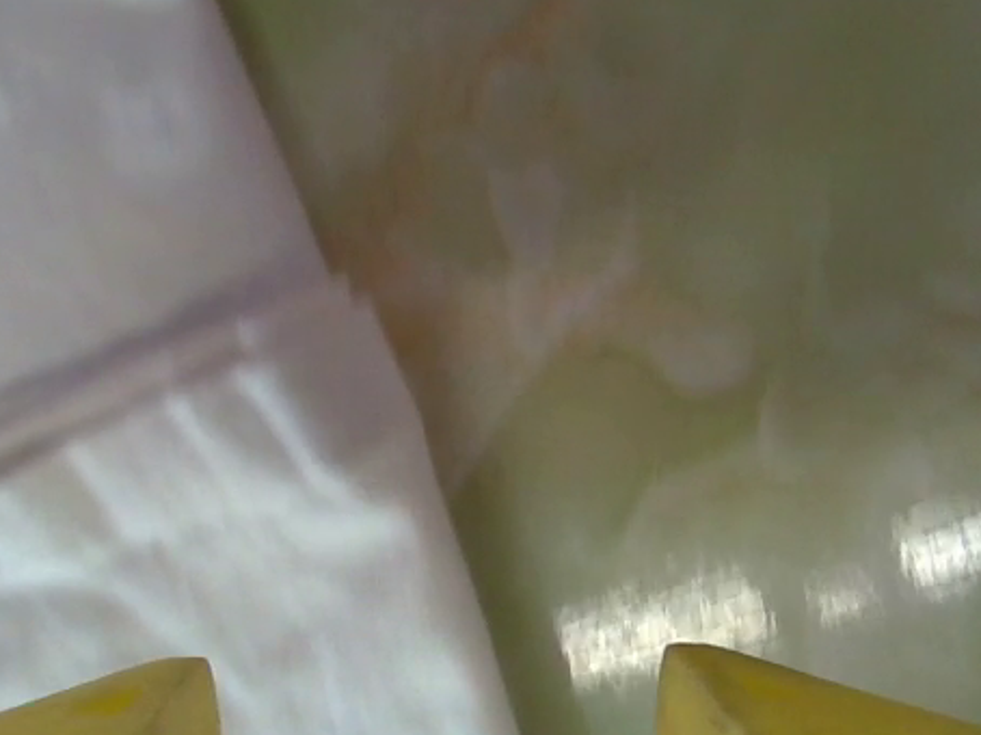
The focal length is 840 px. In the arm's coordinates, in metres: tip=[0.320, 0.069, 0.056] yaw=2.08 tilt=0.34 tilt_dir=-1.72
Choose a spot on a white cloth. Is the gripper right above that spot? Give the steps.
White cloth: at (238, 511)
Going straight down, the gripper lands at: (507, 530)
Gap right in the picture ≈ -0.042 m
Gap up in the picture ≈ 0.004 m
Picture right, in the arm's axes = (cos(yaw), sin(yaw)) = (cos(2.08), sin(2.08)) = (-0.487, 0.873)
Picture up, in the arm's axes = (-sin(yaw), cos(yaw)) = (-0.873, -0.487)
Move = gap right · picture right + gap up · picture up = -0.042 · (-0.487, 0.873) + 0.004 · (-0.873, -0.487) = (0.017, -0.039) m
Goal = tip + move = (0.320, 0.069) + (0.017, -0.039) = (0.337, 0.030) m
Distance to move = √(0.017² + (-0.039)²) = 0.043 m
Lined up (within 0.02 m)? 0.043 ≥ 0.02, so no
